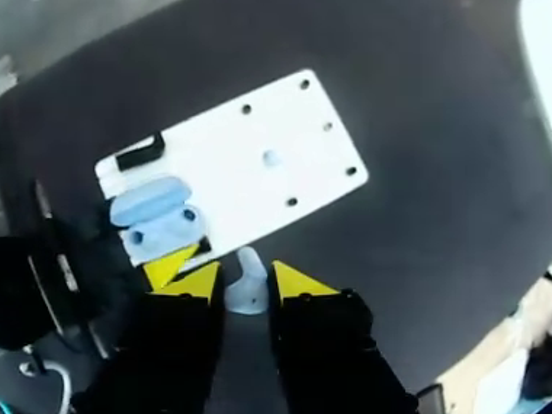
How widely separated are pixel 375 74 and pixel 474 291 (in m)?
0.349

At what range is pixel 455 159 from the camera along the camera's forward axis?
0.381m

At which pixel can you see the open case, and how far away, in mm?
(154, 214), 164 mm

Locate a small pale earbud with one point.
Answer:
(244, 298)

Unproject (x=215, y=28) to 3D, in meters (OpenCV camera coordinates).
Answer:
(-0.080, -0.237, 0.355)

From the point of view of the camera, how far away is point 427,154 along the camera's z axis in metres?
0.377

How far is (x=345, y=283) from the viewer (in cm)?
36.0

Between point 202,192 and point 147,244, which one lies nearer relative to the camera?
point 147,244

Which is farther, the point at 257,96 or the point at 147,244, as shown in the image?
the point at 257,96

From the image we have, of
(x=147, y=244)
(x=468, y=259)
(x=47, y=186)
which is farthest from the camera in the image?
(x=468, y=259)

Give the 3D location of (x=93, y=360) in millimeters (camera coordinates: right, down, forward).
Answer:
(-232, 217, 320)

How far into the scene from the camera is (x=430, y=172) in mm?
377

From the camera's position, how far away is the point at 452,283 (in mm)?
376

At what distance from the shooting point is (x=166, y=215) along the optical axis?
168 mm

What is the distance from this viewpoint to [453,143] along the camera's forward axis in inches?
15.04

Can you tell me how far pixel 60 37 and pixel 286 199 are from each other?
1441 mm

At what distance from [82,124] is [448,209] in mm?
502

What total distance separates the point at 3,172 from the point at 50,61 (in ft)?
3.662

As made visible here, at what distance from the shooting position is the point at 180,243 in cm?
17.1
